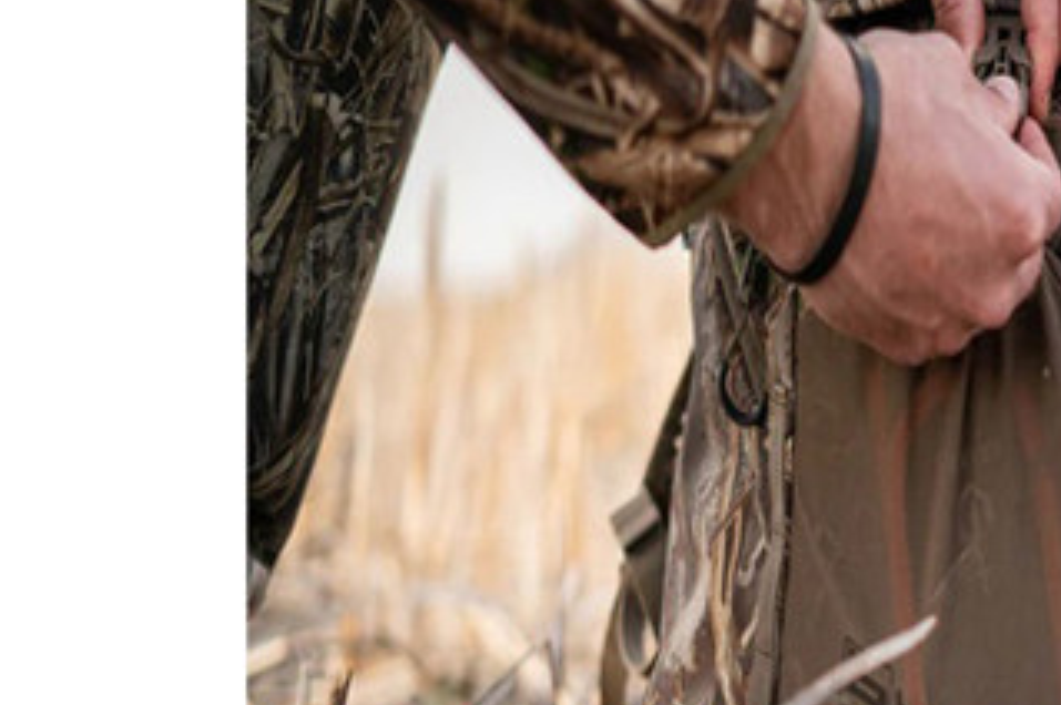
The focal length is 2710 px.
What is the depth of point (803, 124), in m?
0.902
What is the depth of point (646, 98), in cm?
88.2
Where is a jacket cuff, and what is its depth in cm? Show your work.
Location: (753, 141)
Edges: (660, 244), (819, 8)
Size in pixels = √((819 − 660)² + (244 − 8)²) = 285 px
Actual size ≈ 9.4 cm
Distance from the camera = focal length × actual size / size in pixels = 2710 × 9.4 / 285 = 89.4 cm
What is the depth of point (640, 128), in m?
0.888
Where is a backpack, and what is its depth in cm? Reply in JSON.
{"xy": [1039, 450], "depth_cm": 101.3}
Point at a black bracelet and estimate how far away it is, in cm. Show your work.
Location: (853, 174)
Edges: (819, 281), (873, 61)
Size in pixels = √((873 − 819)² + (281 − 61)²) = 227 px
Actual size ≈ 7.6 cm
Distance from the camera = focal length × actual size / size in pixels = 2710 × 7.6 / 227 = 90.7 cm
